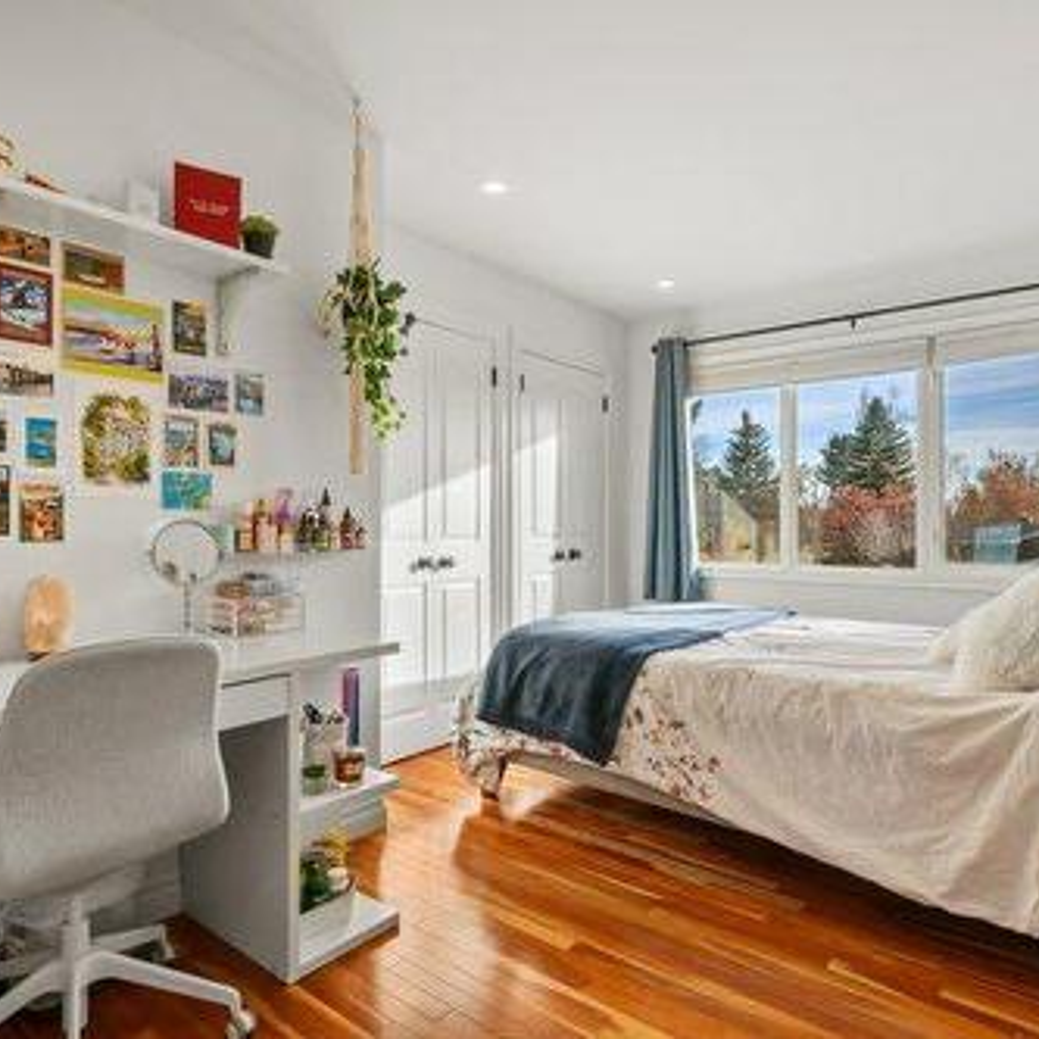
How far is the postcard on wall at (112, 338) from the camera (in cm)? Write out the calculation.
Endpoints: (60, 332), (165, 331)
True size ≈ 27.6 cm
Apparent size = sqrt((165 - 60)^2 + (332 - 331)^2) = 105 px
Focal length ≈ 780 px
Depth = focal length * true size / apparent size = 780 * 27.6 / 105 = 205.0 cm
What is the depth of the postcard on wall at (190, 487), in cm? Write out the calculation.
Endpoints: (159, 488), (214, 488)
True size ≈ 15.6 cm
Apparent size = 214 - 159 = 55 px
Depth = focal length * true size / apparent size = 780 * 15.6 / 55 = 221.2 cm
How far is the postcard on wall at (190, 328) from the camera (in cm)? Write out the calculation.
Endpoints: (189, 300), (189, 356)
True size ≈ 15.9 cm
Apparent size = 356 - 300 = 56 px
Depth = focal length * true size / apparent size = 780 * 15.9 / 56 = 221.5 cm
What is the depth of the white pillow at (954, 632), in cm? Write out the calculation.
Endpoints: (983, 603), (941, 663)
True size ≈ 23.9 cm
Apparent size = sqrt((983 - 941)^2 + (663 - 603)^2) = 73 px
Depth = focal length * true size / apparent size = 780 * 23.9 / 73 = 255.4 cm
